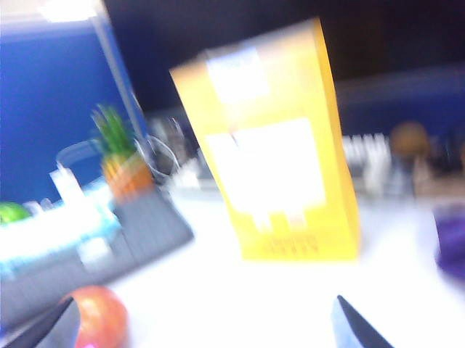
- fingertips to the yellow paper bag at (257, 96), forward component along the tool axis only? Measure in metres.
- About 0.250 metres
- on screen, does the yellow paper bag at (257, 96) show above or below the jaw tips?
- Above
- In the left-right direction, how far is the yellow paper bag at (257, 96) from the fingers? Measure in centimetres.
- Right: 2.4 centimetres
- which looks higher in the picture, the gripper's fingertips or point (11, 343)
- The gripper's fingertips
